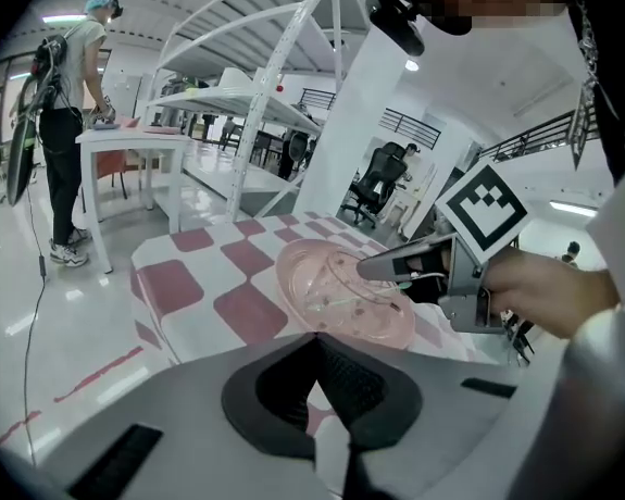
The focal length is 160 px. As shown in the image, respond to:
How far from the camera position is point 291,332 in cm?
18.5

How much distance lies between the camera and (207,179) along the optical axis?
0.705m

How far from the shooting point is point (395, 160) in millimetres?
1733

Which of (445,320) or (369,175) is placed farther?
(369,175)

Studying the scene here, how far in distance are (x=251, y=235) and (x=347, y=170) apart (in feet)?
2.663

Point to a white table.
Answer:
(132, 141)

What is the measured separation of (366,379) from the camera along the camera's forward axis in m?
0.059

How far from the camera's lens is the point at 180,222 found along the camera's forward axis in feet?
3.470

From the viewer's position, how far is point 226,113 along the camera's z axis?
116.6 centimetres

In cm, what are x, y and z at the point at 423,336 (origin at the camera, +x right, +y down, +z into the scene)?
(21.4, 16.6, 25.8)

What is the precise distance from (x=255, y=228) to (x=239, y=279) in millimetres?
162

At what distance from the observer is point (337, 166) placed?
84.6cm

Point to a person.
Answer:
(71, 121)

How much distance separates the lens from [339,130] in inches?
30.52

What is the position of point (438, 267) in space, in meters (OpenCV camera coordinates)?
(0.126, 0.017, 0.140)

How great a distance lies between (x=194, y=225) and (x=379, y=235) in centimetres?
221.9

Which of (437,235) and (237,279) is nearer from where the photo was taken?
(437,235)

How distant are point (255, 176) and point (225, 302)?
0.982 m
